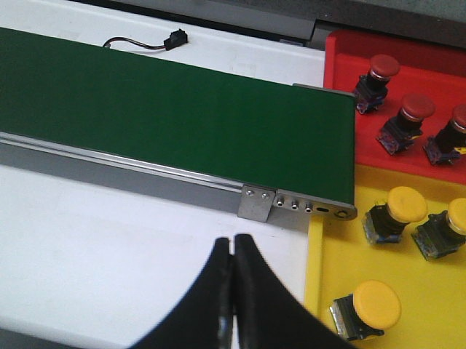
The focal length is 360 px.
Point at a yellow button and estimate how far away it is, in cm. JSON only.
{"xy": [376, 302], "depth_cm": 28.9}
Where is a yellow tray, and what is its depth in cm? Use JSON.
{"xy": [342, 259], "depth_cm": 38.6}
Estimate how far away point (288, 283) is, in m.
0.37
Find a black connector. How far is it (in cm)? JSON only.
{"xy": [178, 38], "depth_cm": 55.6}
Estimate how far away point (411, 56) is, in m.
0.56
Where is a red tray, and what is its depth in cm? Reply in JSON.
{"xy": [432, 72], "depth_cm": 56.7}
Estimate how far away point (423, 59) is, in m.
0.56
